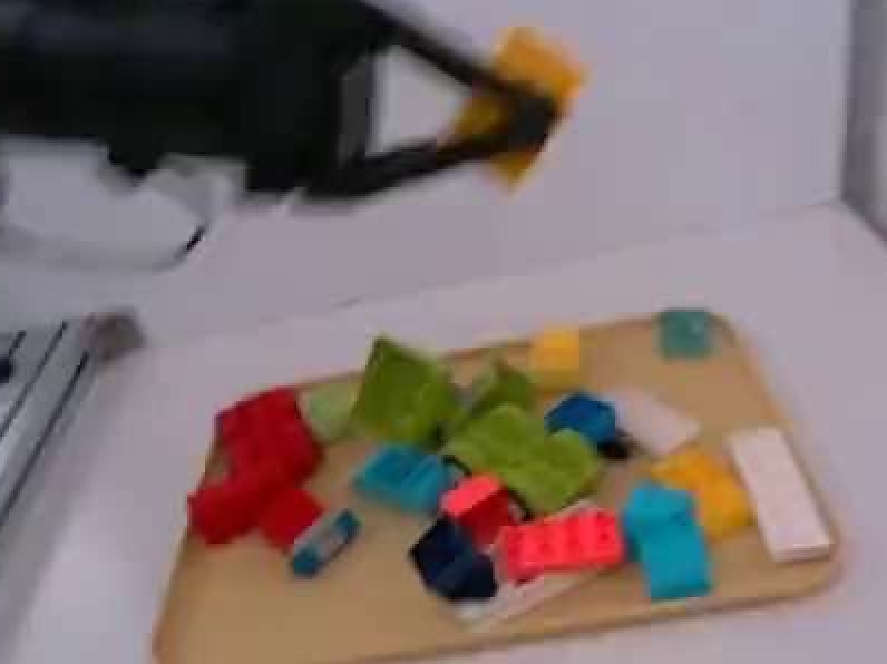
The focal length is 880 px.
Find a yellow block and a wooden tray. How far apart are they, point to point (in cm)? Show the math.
Yellow block: at (723, 506), depth ≈ 47.8 cm
Wooden tray: at (237, 625), depth ≈ 49.9 cm
Difference across the image ≈ 28.0 cm
Depth difference = 49.9 − 47.8 = 2.1 cm
Straight-line distance = √(difference across the image² + depth difference²) = √(28.0² + 2.1²) = 28.1 cm
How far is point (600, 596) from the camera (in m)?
0.463
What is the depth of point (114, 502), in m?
0.617
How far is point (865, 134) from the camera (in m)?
0.725
